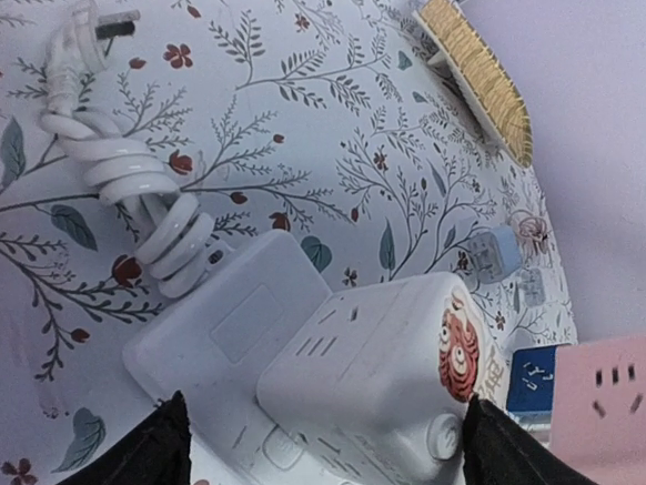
- depth excess of the point at [99, 83] over the point at [40, 464]: 4.6 centimetres
- camera range to the point at [104, 155]: 10.9 centimetres
- the point at [490, 57] depth estimate: 40.5 centimetres
- dist the point at [64, 443] to the point at [40, 464]: 1.3 centimetres
- the point at [64, 443] depth from viewpoint: 9.8 centimetres
- nearer to lens (the point at [159, 475] / the point at [170, 103]): the point at [159, 475]
